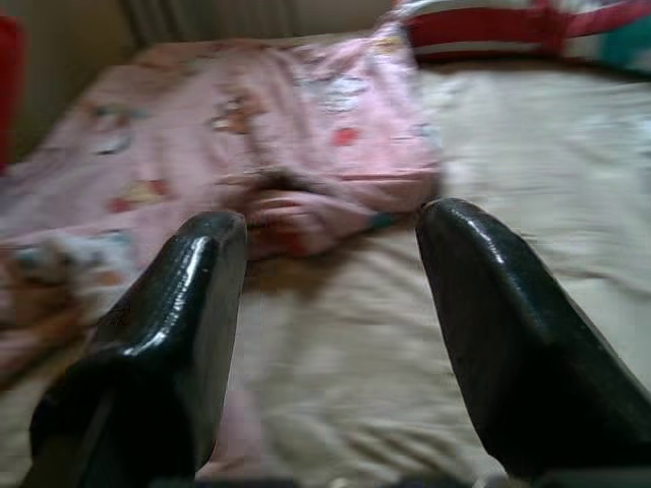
depth order the spot at pixel [47, 243] vs the spot at pixel [328, 52] - farther: The spot at pixel [328, 52]
viewer distance to the spot at pixel [282, 98]: 896 millimeters
depth reading for the spot at pixel [119, 212]: 659 millimeters
